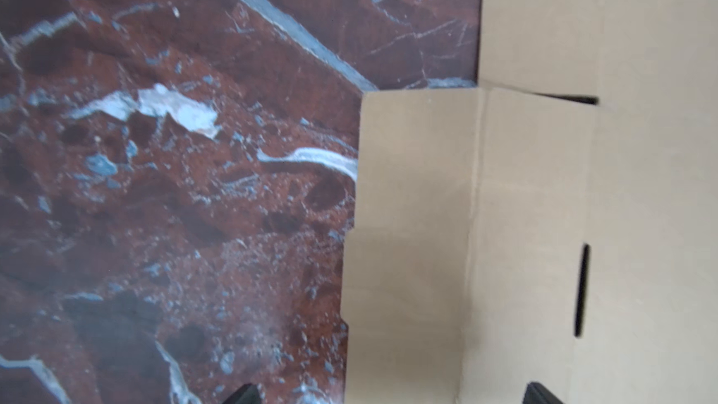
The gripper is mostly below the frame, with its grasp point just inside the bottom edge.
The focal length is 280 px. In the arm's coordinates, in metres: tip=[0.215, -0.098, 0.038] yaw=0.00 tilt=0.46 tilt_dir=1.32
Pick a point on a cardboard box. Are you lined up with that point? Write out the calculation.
Cardboard box: pixel (504, 176)
Spot straight below the gripper: (383, 358)
Error right in the image ≈ 0.055 m
Error up in the image ≈ 0.077 m
Image right, in the arm's axes = (cos(yaw), sin(yaw)) = (cos(0.00), sin(0.00)) = (1.000, 0.000)
Image up, in the arm's axes = (-sin(yaw), cos(yaw)) = (0.000, 1.000)
Move = error right * image right + error up * image up = 0.055 * (1.000, 0.000) + 0.077 * (0.000, 1.000) = (0.055, 0.077) m
Target = tip + move = (0.215, -0.098) + (0.055, 0.077) = (0.270, -0.021) m
Length of the move = sqrt(0.055^2 + 0.077^2) = 0.095 m
Lined up (within 0.02 m)? 0.095 >= 0.02, so no
